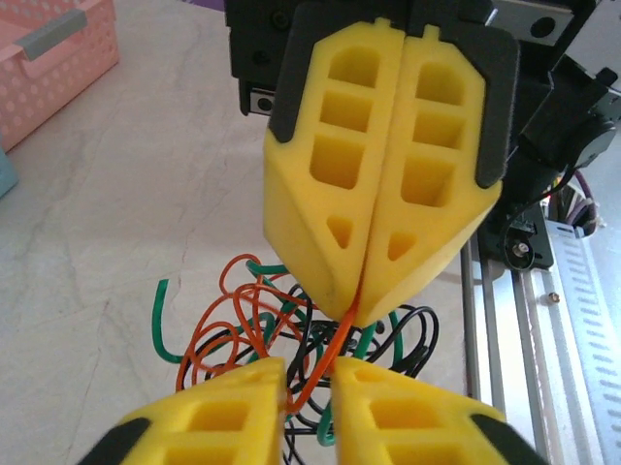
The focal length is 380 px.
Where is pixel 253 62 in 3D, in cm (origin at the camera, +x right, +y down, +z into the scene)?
(-1.7, -5.6, 12.4)

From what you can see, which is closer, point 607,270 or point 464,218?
point 464,218

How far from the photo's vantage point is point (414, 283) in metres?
0.081

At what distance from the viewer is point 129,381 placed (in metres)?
0.254

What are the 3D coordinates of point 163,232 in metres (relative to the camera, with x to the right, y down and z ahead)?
(-0.121, -0.001, 0.326)

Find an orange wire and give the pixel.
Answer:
(325, 363)

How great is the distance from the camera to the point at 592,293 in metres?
0.357

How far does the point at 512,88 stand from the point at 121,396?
27.2cm

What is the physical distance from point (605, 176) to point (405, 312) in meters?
0.360

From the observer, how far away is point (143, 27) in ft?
1.679

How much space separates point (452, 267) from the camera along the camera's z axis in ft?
1.148

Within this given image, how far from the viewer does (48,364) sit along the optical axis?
0.829ft

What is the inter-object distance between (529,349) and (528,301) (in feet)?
0.154

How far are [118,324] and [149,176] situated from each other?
0.148 meters

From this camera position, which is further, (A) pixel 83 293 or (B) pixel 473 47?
(A) pixel 83 293

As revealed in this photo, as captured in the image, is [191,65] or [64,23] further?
[191,65]

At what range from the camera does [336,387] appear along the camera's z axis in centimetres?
8.1

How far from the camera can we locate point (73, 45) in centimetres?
36.9
